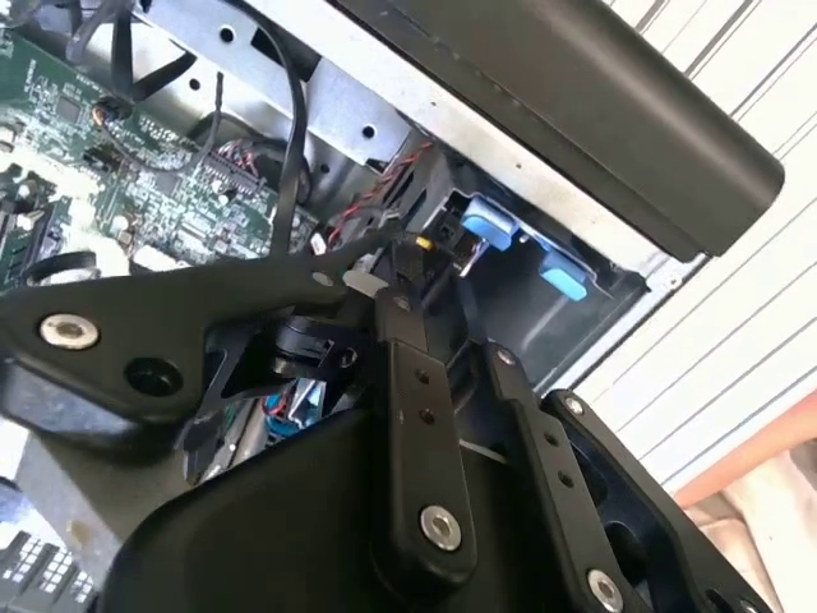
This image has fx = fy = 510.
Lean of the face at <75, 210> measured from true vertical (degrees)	86
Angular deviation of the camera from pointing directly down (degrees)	30
